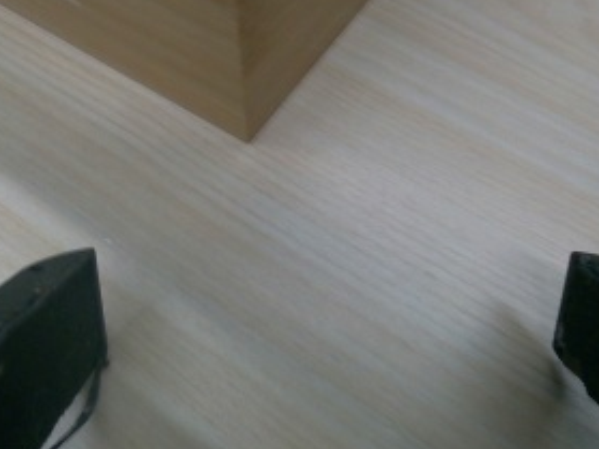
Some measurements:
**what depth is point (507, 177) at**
It's roughly 11.7 cm from the lens.

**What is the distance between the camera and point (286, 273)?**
Point (286, 273) sits about 10.3 cm away.

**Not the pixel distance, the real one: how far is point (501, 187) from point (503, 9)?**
~6.3 cm

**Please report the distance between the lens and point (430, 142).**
That's 12.0 cm.

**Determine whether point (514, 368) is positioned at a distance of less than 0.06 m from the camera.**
No.

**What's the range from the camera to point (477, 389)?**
9.4 cm from the camera.

